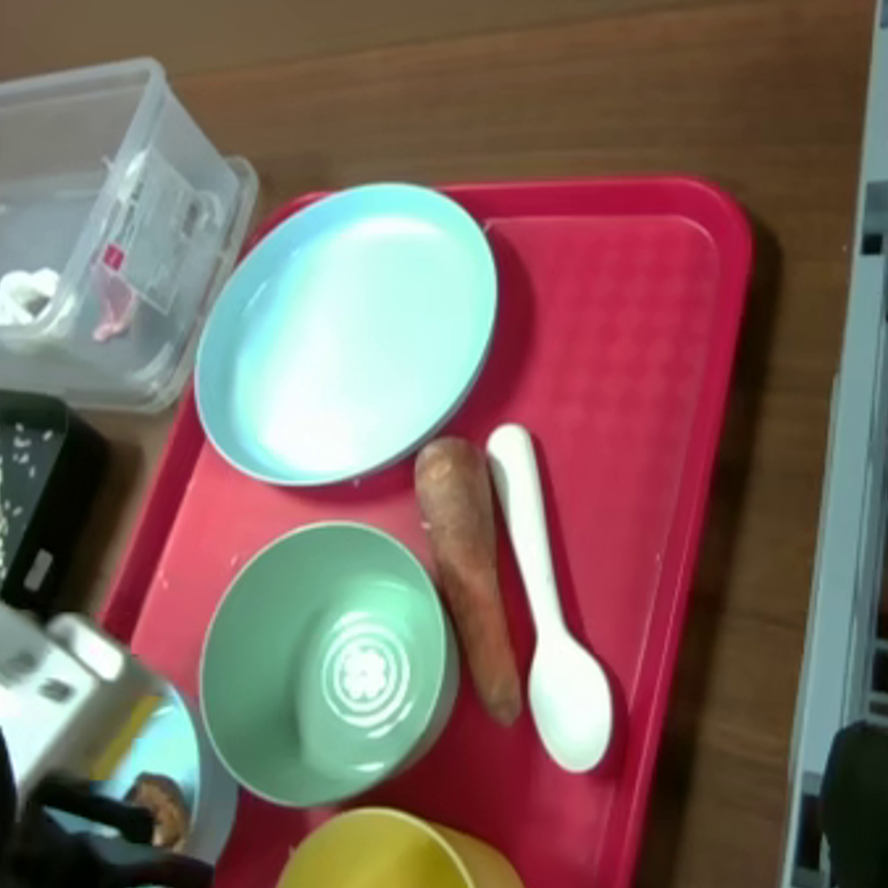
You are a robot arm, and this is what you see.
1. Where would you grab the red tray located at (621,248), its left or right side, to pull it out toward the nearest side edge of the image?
Right.
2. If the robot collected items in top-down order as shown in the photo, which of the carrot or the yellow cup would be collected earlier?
The carrot.
